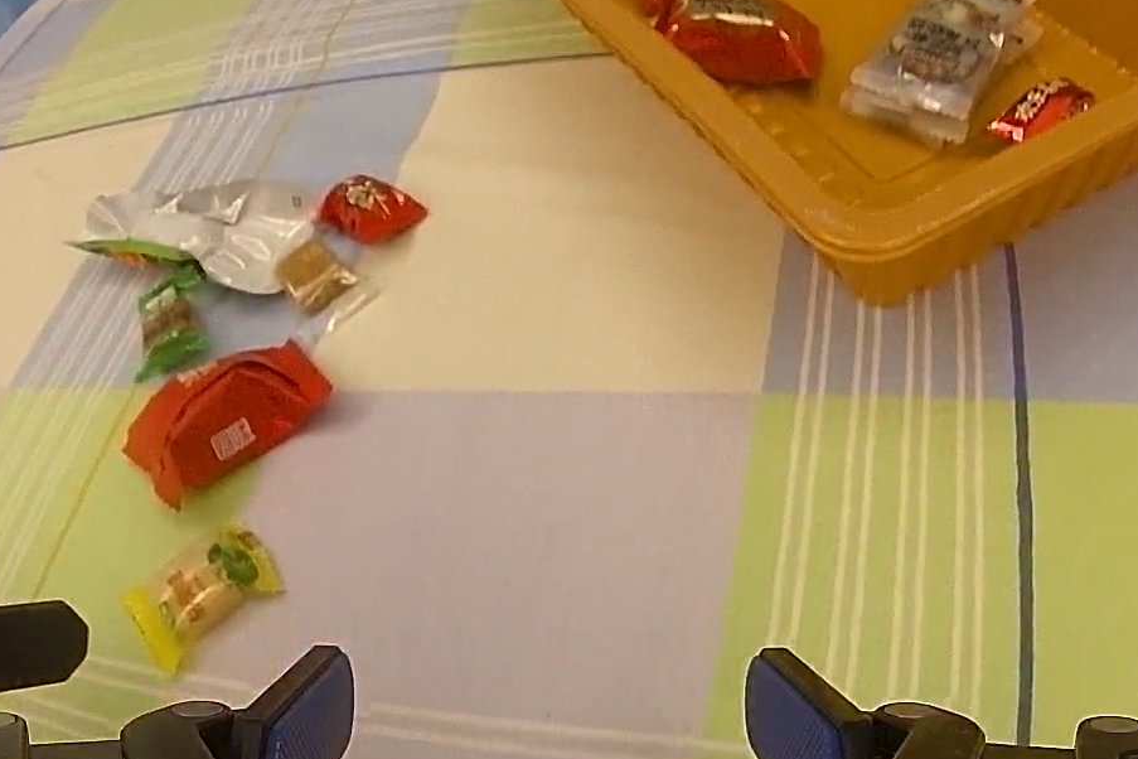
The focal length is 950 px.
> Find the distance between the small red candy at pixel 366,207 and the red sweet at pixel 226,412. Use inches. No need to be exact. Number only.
4
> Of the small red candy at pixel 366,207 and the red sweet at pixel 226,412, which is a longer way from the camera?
small red candy
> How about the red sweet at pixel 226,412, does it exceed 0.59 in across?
yes
